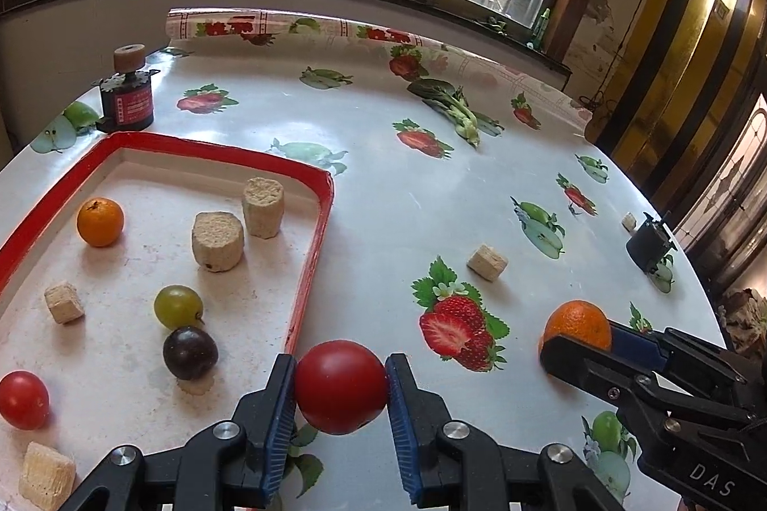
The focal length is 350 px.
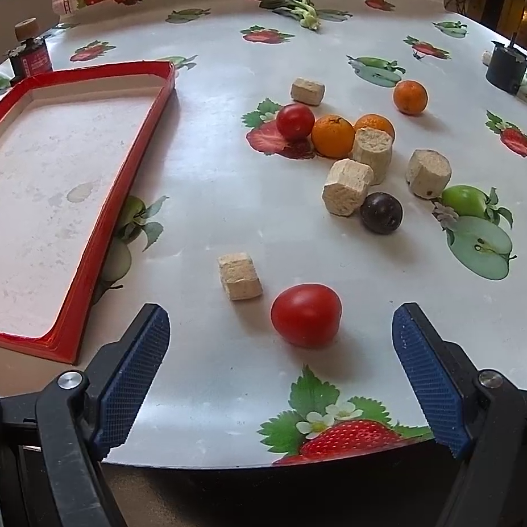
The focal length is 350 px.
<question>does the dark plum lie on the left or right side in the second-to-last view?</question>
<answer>Left</answer>
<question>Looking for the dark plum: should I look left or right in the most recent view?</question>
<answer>Right</answer>
